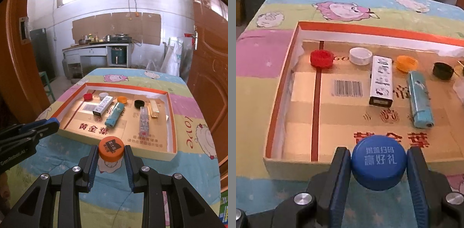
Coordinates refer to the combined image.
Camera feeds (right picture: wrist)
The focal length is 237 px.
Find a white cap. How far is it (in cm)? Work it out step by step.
Position in the image: (361, 56)
Edges: (348, 56), (372, 56)
Size in pixels = 372 - 348 = 24 px
True size ≈ 3.2 cm
Distance = focal length * true size / size in pixels = 237 * 3.2 / 24 = 31.6 cm
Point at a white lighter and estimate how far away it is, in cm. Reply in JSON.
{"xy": [382, 81], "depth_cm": 27.0}
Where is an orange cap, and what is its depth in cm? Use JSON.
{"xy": [406, 62], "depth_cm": 32.3}
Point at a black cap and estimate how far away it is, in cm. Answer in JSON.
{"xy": [444, 70], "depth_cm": 32.2}
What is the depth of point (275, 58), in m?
0.292
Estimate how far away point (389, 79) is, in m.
0.275
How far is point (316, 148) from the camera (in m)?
0.206
